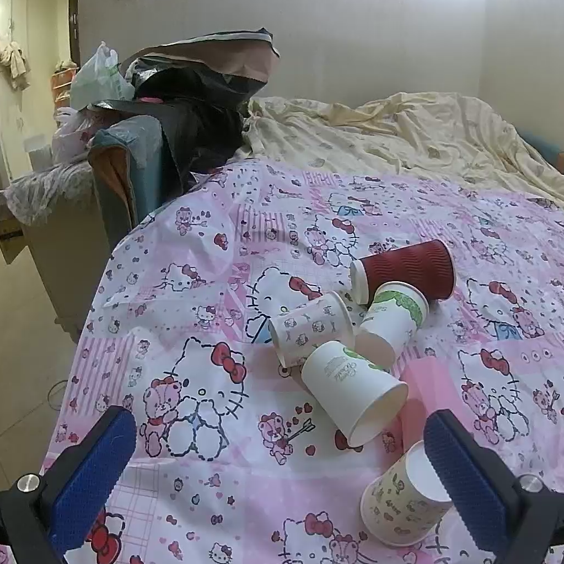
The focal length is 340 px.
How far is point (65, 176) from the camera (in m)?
0.599
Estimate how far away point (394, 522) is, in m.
0.199
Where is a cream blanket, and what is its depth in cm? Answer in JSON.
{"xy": [452, 137], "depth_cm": 119.9}
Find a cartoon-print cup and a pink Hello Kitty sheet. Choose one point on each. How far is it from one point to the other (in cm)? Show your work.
Cartoon-print cup: at (360, 396), depth ≈ 25.6 cm
Pink Hello Kitty sheet: at (229, 552), depth ≈ 20.2 cm
Offset in the image plane ≈ 14.9 cm
Depth offset = 25.6 − 20.2 = 5.4 cm
Straight-line distance = √(offset in the image plane² + depth offset²) = √(14.9² + 5.4²) = 15.8 cm
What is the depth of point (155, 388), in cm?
30.3
